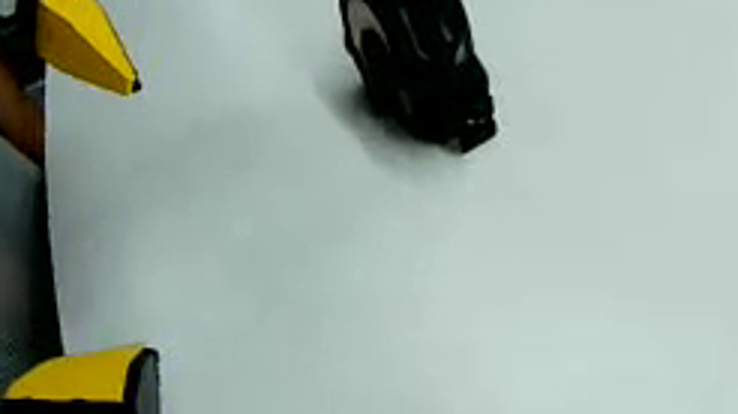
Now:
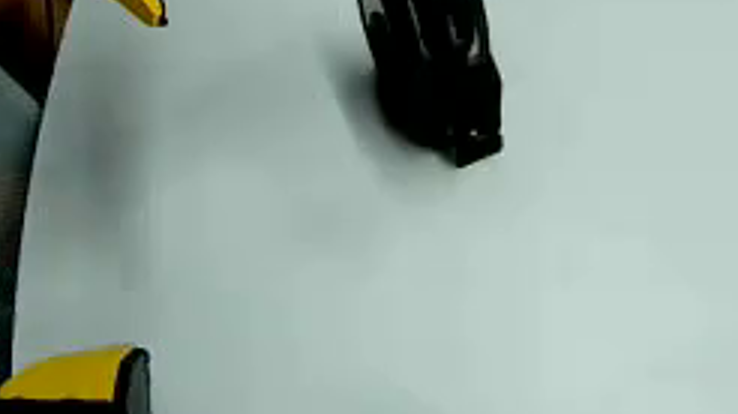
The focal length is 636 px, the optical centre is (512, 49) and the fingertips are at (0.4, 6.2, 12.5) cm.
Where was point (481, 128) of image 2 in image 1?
[477, 116]
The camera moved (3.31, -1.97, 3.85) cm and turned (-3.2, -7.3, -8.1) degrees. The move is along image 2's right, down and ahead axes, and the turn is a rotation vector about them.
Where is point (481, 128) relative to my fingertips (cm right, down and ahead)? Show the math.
Match in image 1: (477, 116)
Lens distortion: small
Without the rotation = (477, 116) rotated by (3.2, 7.3, 8.1) degrees = (551, 80)
Parallax in x = 551 − 481 = 70 px
Pixels from centre = 551 − 512 = 39 px
Depth = (focal length × move right − pixels from centre × move ahead) / parallax = (636 × 3.31 − 39 × 3.85) / 70 = (2105.16 − 150.15) / 70 = 1955.01 / 70 = 27.9 cm
Right of the camera = (x − centre x) × depth / focal length = (481 − 512) × 27.9 / 636 = -1.4 cm
Down from the camera = (y − centre y) × depth / focal length = (128 − 49) × 27.9 / 636 = 3.5 cm
Offset = (right, down, depth) − fingertips = (-1.4, 3.5, 27.9) − (0.4, 6.2, 12.5) = (-1.8, -2.7, 15.4) cm
If I closed now, would that point be between the fingertips? no
